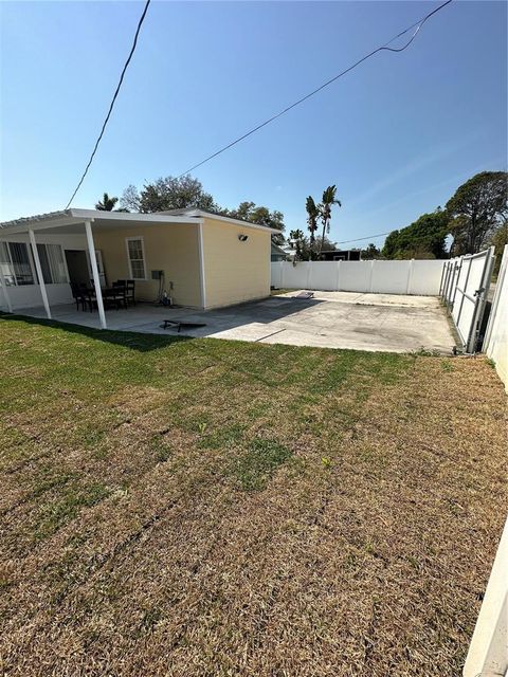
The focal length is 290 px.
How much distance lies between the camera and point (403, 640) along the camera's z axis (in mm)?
1321

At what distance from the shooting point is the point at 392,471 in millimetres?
2441

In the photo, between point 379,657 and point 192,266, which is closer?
point 379,657

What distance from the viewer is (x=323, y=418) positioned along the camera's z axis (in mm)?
3256

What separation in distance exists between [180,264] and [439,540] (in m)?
9.84

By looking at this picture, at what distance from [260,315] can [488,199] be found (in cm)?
3933

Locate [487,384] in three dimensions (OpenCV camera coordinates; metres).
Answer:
(3.25, 0.64, 4.07)

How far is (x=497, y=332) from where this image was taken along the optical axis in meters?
4.58

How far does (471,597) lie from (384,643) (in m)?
0.57

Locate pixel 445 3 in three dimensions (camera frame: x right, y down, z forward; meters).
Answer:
(3.08, -5.41, 4.71)

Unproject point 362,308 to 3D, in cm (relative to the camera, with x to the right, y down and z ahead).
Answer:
(410, -114, 1105)

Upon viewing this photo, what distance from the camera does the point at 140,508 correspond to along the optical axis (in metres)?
2.07

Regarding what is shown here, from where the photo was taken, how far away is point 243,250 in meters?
11.9

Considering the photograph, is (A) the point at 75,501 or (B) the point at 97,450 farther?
(B) the point at 97,450

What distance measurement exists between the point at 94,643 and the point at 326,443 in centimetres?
209

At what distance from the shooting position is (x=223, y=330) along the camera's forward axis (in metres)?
7.34

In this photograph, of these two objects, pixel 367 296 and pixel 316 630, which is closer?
pixel 316 630

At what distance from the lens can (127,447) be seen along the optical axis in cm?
277

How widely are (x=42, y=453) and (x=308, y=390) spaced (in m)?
2.98

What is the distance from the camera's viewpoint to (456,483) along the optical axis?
2.30 meters

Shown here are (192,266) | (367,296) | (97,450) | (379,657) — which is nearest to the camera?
(379,657)

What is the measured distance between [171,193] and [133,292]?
2479 cm

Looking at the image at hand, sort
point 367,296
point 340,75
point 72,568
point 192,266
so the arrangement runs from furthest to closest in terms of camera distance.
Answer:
point 367,296 > point 192,266 > point 340,75 > point 72,568
